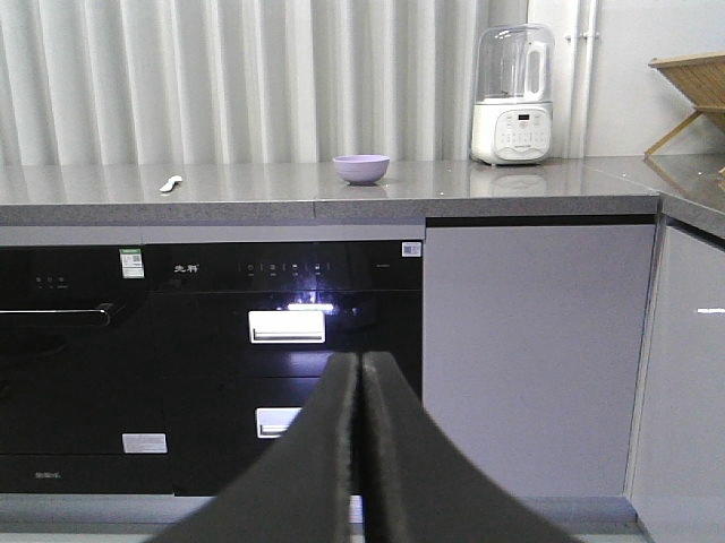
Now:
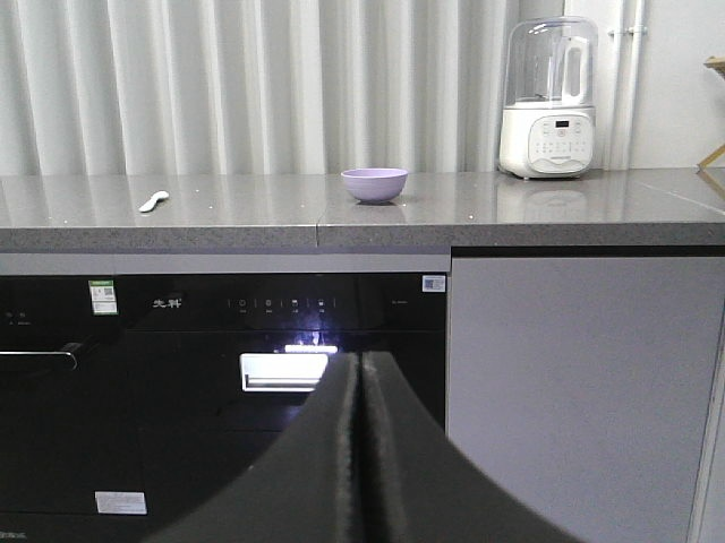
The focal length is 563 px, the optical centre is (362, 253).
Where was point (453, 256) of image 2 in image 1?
[427, 225]
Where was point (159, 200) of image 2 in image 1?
[175, 183]
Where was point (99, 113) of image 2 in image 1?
[112, 108]
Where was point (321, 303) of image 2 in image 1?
[317, 267]
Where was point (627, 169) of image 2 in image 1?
[582, 157]
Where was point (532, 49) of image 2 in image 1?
[499, 52]
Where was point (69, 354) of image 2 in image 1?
[103, 312]
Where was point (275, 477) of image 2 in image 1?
on the gripper
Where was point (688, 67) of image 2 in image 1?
[635, 67]
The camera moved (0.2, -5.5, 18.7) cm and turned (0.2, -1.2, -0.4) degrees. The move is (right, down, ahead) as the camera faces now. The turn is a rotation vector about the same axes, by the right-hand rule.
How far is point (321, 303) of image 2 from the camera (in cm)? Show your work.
In image 1: (317, 267)
Lens distortion: small
Without the rotation = (317, 267) rotated by (-0.2, 1.2, 0.4) degrees = (329, 269)
Disparity in y = 269 - 303 = -34 px
Pixels from centre = 269 - 253 = 16 px
Depth = (focal length × move down - pixels from centre × move ahead) / disparity = (563 × (-5.5) - 16 × 18.7) / (-34) = (-3096.5 - 299.2) / (-34) = -3395.7 / (-34) = 99.9 cm
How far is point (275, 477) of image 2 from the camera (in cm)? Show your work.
In image 1: it moves with the camera, so can't triangulate
Depth ≈ 7.2 cm
